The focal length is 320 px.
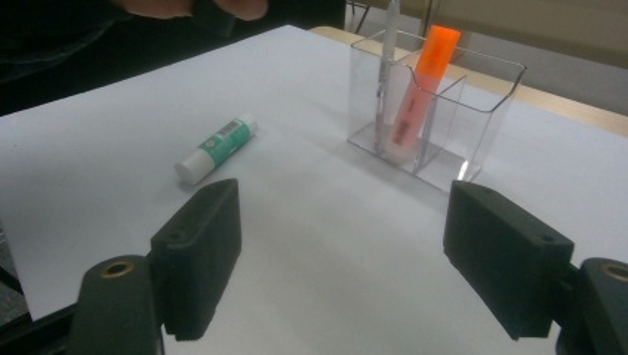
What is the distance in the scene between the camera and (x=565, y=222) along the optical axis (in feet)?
0.853

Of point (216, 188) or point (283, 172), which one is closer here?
point (216, 188)

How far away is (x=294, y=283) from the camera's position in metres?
0.225

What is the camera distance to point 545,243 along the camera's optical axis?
6.4 centimetres

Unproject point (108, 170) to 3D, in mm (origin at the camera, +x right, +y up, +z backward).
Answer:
(-202, 6, -315)

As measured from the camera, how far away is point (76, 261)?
0.240 meters

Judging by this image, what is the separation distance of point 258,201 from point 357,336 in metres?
0.137

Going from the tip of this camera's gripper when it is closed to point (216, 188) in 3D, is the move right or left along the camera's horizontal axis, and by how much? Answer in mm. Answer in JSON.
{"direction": "left", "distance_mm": 36}

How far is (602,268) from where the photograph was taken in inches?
2.37

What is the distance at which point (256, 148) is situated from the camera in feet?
1.110

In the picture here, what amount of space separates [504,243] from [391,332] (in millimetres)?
151

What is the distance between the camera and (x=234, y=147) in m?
0.325

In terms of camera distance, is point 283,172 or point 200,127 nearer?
point 283,172

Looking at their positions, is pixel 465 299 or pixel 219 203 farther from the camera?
pixel 465 299

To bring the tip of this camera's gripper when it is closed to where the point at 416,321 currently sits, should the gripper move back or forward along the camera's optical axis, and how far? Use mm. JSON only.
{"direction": "forward", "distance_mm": 91}

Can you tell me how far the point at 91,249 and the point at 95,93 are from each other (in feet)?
0.904

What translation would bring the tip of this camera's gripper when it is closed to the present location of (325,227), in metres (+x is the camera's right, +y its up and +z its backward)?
(0.001, -0.034, -0.148)

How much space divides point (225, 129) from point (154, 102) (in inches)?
6.07

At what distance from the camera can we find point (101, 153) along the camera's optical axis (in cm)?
33.6

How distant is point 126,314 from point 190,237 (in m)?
0.020

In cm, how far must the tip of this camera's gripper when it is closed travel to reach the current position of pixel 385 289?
13.6

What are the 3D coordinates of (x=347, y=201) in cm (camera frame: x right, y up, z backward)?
(2.9, -2.2, -28.1)

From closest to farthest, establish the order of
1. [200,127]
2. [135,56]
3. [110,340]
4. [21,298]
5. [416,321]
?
[110,340], [416,321], [21,298], [200,127], [135,56]

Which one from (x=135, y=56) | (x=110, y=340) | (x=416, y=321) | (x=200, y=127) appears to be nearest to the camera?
(x=110, y=340)

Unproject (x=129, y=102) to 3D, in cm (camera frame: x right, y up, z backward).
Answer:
(-23.7, 9.6, -41.2)

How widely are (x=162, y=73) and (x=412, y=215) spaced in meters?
0.411

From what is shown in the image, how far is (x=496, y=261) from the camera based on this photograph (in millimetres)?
76
